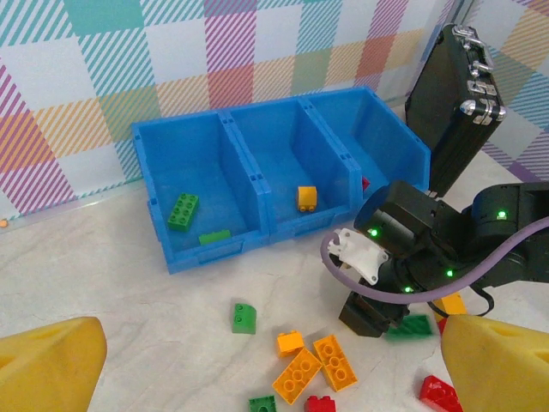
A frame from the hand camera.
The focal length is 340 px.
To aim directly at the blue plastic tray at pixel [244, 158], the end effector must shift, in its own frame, down.
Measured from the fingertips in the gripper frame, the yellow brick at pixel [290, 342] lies 2.6 cm to the right, 27.3 cm down and 24.3 cm forward.
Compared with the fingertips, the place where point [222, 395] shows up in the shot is lower.
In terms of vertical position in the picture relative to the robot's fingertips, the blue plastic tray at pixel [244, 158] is further up.
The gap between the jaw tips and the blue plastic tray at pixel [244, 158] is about 43.7 cm.
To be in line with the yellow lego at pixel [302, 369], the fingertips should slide 4.1 cm to the right.
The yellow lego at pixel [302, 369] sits 42.1 cm from the camera.
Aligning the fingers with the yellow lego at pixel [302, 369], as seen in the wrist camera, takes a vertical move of 29.5 cm down.
